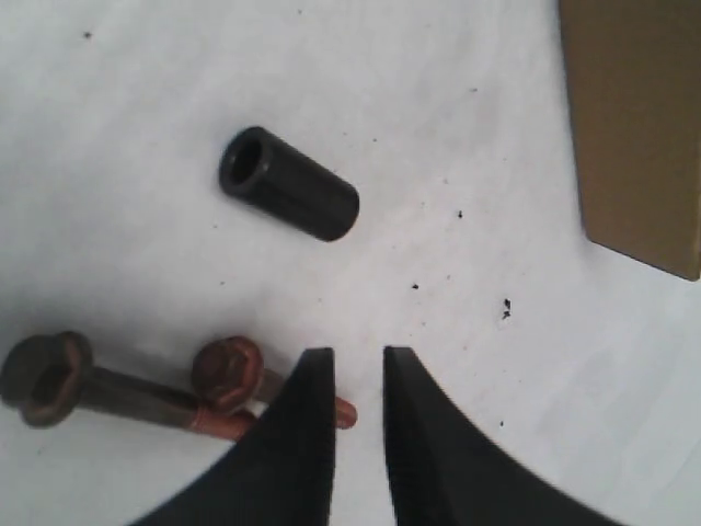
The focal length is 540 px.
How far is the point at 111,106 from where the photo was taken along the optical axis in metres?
0.11

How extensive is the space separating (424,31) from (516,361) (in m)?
0.18

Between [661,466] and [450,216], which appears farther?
[661,466]

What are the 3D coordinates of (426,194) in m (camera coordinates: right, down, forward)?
(0.025, -0.015, 0.180)

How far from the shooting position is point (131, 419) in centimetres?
13.2

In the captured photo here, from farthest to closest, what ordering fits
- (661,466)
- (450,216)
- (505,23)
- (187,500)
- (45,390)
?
(661,466) > (450,216) > (505,23) > (45,390) > (187,500)

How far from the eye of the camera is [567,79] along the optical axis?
7.96 inches

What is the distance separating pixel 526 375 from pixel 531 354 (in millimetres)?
13

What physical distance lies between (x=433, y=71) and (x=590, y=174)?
0.11 m

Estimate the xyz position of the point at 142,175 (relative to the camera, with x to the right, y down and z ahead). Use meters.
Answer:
(-0.046, -0.014, 0.119)

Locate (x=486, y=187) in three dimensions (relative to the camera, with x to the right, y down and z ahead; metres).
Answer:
(0.050, -0.019, 0.201)

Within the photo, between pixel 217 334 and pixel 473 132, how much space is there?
0.348ft

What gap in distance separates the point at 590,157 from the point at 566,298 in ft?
0.28

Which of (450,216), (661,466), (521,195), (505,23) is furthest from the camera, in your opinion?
(661,466)

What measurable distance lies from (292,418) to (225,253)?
6.4 centimetres

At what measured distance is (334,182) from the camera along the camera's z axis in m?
0.14

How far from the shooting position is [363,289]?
0.586 ft

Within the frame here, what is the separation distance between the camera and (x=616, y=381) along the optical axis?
379mm

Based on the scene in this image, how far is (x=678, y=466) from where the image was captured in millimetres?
642

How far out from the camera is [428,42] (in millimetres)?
156

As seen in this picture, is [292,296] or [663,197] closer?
[292,296]

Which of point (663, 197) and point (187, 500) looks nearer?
point (187, 500)

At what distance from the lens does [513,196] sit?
0.701ft
